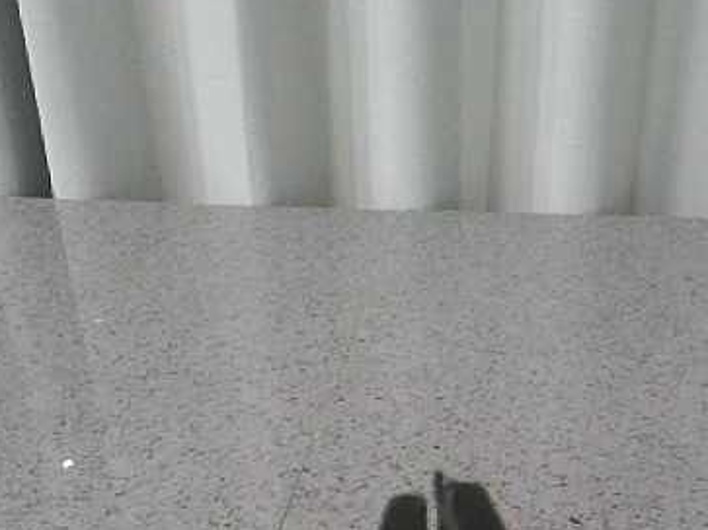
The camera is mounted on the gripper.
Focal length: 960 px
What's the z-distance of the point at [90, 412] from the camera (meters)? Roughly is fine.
Roughly 0.49 meters
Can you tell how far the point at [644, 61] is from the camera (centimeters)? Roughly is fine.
Roughly 68 centimeters
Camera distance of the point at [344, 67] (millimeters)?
Roughly 728 millimeters
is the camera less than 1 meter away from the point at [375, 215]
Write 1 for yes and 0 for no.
1
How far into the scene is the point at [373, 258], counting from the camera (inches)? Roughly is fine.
Roughly 26 inches
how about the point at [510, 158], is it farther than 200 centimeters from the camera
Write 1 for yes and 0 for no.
0
